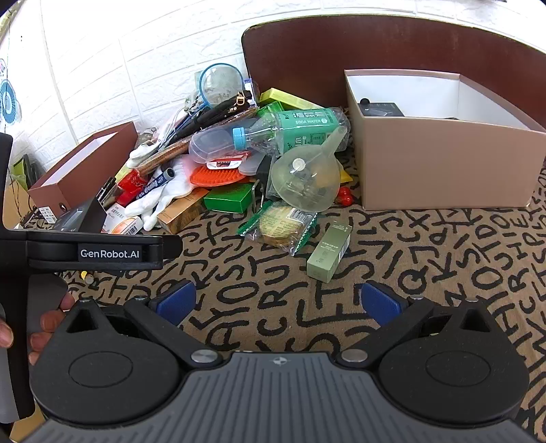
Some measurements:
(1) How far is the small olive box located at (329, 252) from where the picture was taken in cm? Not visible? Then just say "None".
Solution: 23.5
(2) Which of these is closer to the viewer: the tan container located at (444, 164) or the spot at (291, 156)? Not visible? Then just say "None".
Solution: tan container located at (444, 164)
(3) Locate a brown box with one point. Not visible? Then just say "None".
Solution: (85, 160)
